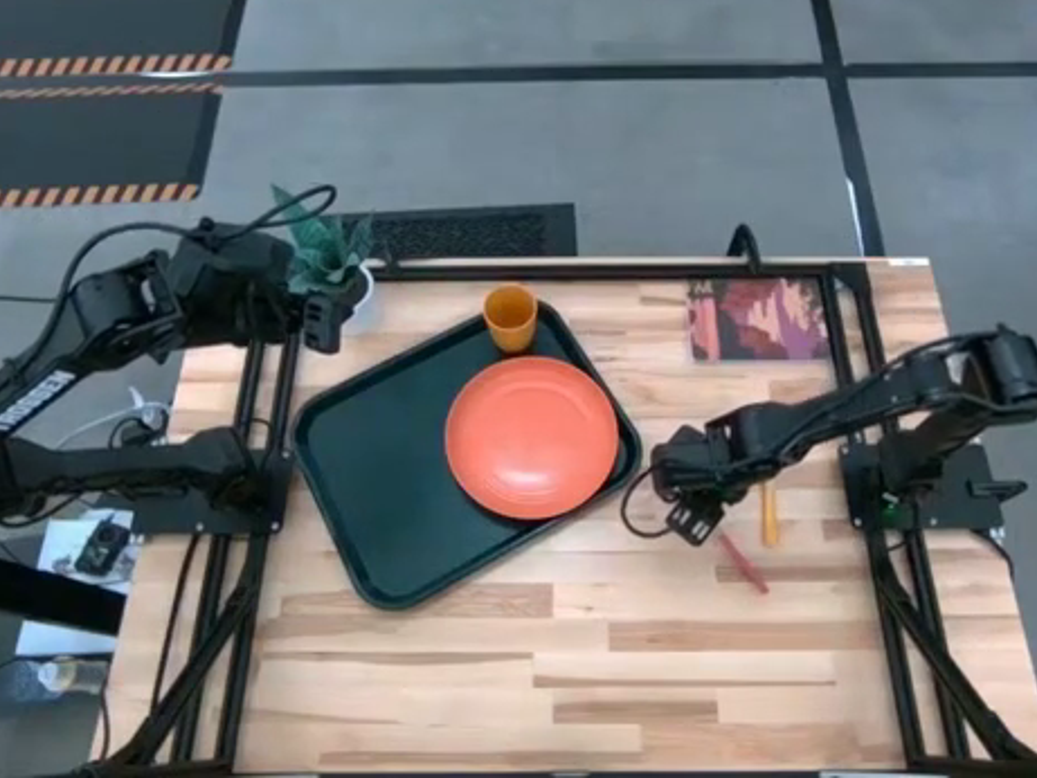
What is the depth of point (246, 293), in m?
0.709
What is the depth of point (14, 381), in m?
0.631
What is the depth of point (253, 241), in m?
0.662
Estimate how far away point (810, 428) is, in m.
0.737
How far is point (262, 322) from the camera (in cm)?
72.7
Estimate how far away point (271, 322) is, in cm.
73.7
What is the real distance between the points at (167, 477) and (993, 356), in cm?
91.1
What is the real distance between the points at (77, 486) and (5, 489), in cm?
9.4
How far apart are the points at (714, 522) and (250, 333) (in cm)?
59.0
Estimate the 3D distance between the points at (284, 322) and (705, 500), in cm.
55.4
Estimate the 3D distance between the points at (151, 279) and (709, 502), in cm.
67.8
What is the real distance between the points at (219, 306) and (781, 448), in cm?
57.0
